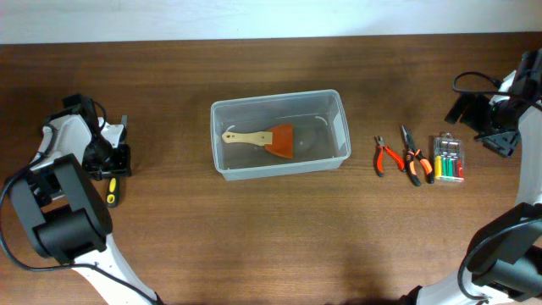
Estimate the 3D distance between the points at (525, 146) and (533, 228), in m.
0.151
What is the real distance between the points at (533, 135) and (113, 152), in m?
0.771
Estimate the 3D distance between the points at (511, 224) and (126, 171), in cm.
73.0
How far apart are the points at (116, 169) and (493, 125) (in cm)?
75.9
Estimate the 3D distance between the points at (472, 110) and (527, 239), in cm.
34.2
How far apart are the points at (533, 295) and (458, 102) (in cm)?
38.3
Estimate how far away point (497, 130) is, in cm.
68.1
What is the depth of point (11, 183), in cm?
50.8
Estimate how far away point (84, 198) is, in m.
0.522
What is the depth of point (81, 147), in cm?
64.3
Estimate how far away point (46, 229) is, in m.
0.518
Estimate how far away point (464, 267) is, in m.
0.566
